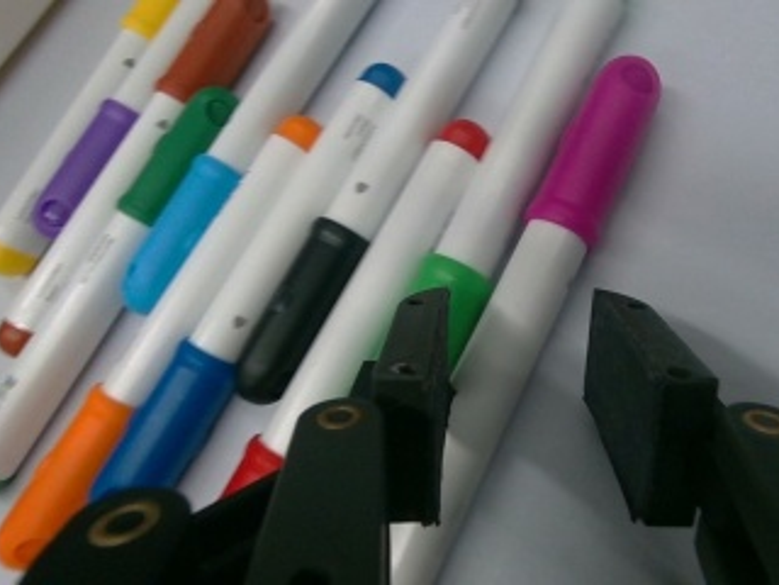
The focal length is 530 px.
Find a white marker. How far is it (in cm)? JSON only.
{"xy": [602, 140], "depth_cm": 12.0}
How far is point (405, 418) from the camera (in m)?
0.070
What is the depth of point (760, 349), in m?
0.110
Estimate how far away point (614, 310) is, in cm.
8.6
